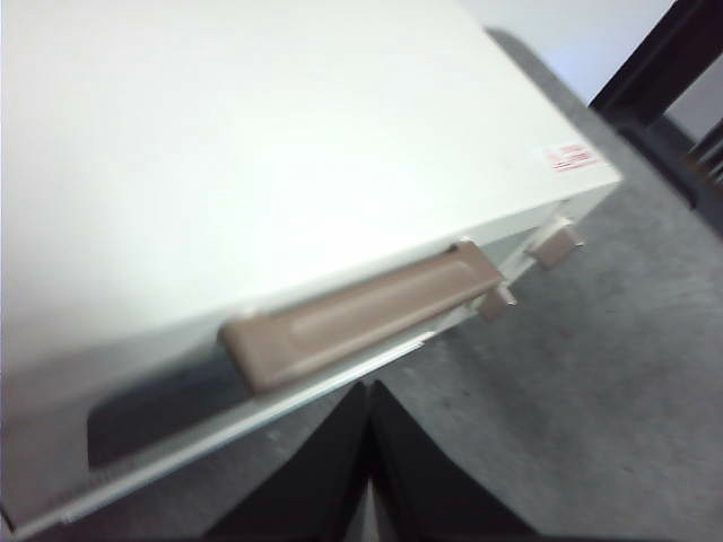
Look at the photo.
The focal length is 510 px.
Question: Estimate depth: the spot located at (363, 312). A rough figure will do.
Answer: 0.20 metres

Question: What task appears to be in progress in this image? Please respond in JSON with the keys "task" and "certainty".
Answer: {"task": "possibly approaching or manipulating part of a white piece of furniture or equipment", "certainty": "low"}

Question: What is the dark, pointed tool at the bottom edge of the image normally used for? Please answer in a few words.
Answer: Gripping and holding objects

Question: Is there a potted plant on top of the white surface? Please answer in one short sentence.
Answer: No, there is no potted plant on the white surface.

Question: How far is the surface at (334, 440) from where the picture was taken? A rough figure will do.
Answer: 0.09 metres

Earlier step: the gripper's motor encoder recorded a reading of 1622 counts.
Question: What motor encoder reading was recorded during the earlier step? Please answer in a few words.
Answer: 1622 counts

